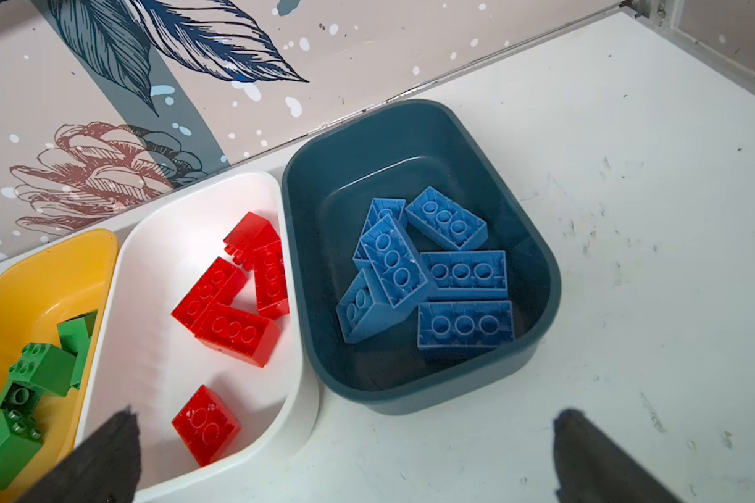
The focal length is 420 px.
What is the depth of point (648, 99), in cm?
39.0
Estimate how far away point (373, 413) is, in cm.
29.2
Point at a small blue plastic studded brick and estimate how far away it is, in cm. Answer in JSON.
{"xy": [462, 328], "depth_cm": 29.4}
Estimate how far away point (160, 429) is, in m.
0.330
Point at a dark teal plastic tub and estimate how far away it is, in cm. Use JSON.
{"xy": [408, 148], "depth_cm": 42.1}
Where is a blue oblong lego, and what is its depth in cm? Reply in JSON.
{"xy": [470, 271], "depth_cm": 32.0}
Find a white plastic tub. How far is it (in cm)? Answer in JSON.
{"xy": [153, 364], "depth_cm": 36.2}
